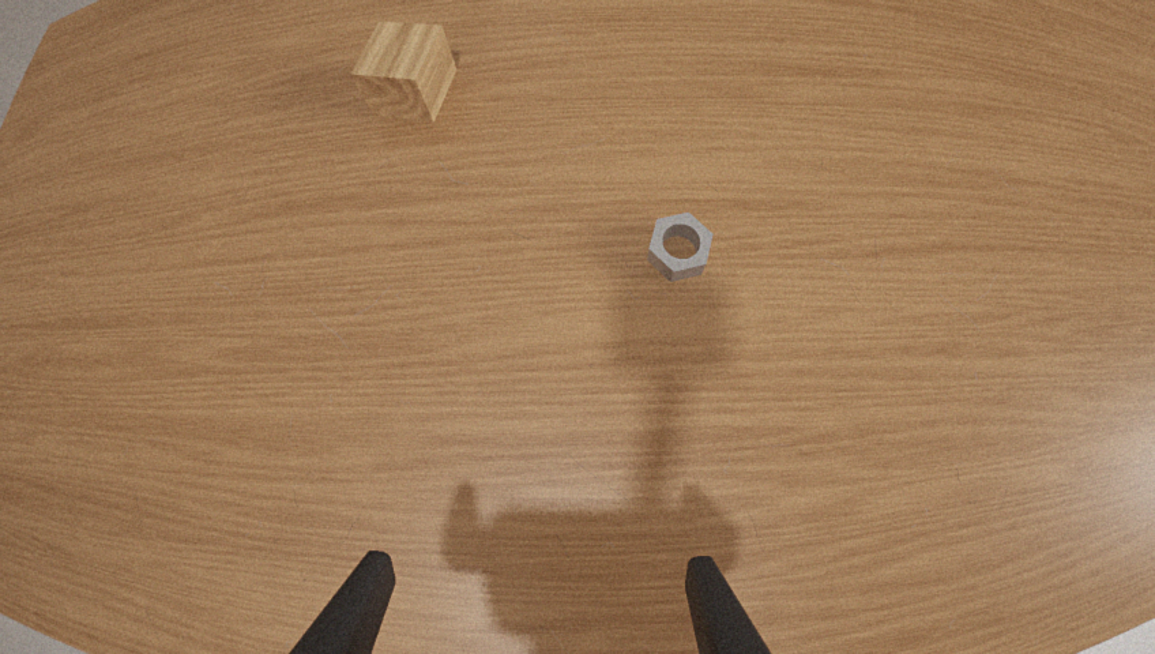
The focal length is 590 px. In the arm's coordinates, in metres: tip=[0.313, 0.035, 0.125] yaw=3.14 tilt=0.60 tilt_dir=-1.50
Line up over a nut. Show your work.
Nut: pixel (687, 232)
Spot straight below the gripper: (560, 545)
Gap right in the picture ≈ 0.057 m
Gap up in the picture ≈ 0.136 m
Picture right, in the arm's axes = (cos(yaw), sin(yaw)) = (cos(3.14), sin(3.14)) = (-1.000, 0.002)
Picture up, in the arm's axes = (-sin(yaw), cos(yaw)) = (-0.002, -1.000)
Move = gap right * picture right + gap up * picture up = 0.057 * (-1.000, 0.002) + 0.136 * (-0.002, -1.000) = (-0.057, -0.136) m
New position = tip + move = (0.313, 0.035) + (-0.057, -0.136) = (0.256, -0.101) m
Length of the move = sqrt((-0.057)^2 + (-0.136)^2) = 0.147 m
Lined up already (within 0.02 m)? 0.147 >= 0.02, so no
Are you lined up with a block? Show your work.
Block: pixel (405, 70)
Spot straight below the gripper: (560, 545)
Gap right in the picture ≈ -0.075 m
Gap up in the picture ≈ 0.213 m
Picture right, in the arm's axes = (cos(yaw), sin(yaw)) = (cos(3.14), sin(3.14)) = (-1.000, 0.002)
Picture up, in the arm's axes = (-sin(yaw), cos(yaw)) = (-0.002, -1.000)
Move = gap right * picture right + gap up * picture up = -0.075 * (-1.000, 0.002) + 0.213 * (-0.002, -1.000) = (0.075, -0.213) m
New position = tip + move = (0.313, 0.035) + (0.075, -0.213) = (0.388, -0.178) m
Length of the move = sqrt(0.075^2 + (-0.213)^2) = 0.226 m
Lined up (within 0.02 m)? 0.226 >= 0.02, so no
